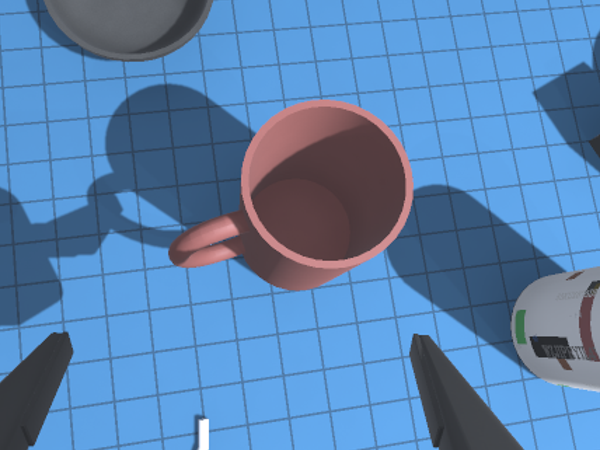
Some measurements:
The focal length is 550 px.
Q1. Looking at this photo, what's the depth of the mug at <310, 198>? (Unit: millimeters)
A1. 328 mm

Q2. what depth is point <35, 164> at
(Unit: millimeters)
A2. 315 mm

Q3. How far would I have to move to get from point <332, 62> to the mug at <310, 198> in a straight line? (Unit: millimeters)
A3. 91 mm

